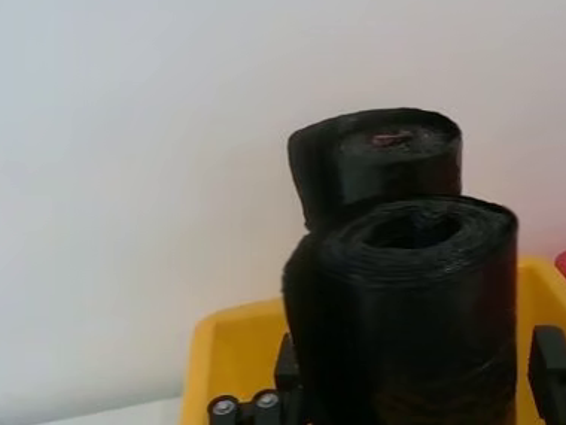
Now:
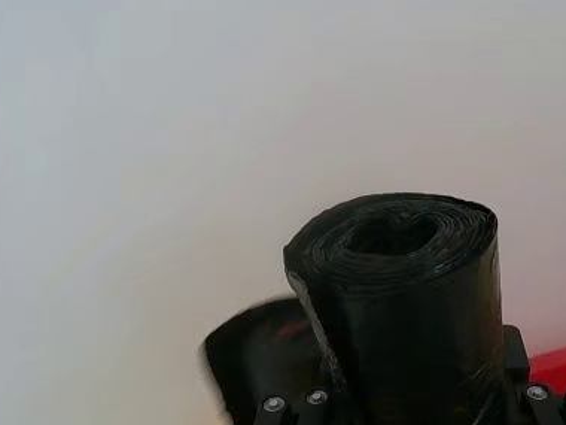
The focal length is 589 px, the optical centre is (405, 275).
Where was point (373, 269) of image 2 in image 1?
on the gripper
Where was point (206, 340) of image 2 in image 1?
[288, 138]
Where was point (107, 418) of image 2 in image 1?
[170, 263]
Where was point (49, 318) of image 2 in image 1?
[114, 143]
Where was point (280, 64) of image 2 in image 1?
out of view
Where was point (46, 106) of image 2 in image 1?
out of view
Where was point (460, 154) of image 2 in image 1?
out of view
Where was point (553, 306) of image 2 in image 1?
out of view
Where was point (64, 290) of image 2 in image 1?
[130, 110]
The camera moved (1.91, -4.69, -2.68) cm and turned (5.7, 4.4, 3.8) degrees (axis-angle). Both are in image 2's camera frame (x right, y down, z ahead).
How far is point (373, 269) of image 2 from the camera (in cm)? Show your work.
Same point in image 1: it moves with the camera, so can't triangulate
Depth by eye ≈ 12.6 cm
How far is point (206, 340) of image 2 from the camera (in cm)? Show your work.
Same point in image 1: (288, 138)
Lens distortion: small
With the camera's turn undone = (288, 138) rotated by (-5.7, -4.4, -3.8) degrees = (236, 206)
Parallax in y = 206 - 340 = -134 px
Pixels from centre = 206 - 275 = -69 px
Depth = (focal length × move down - pixels from centre × move ahead) / parallax = (589 × (-4.69) - (-69) × (-2.68)) / (-134) = (-2762.41 - 184.92) / (-134) = -2947.33 / (-134) = 22.0 cm
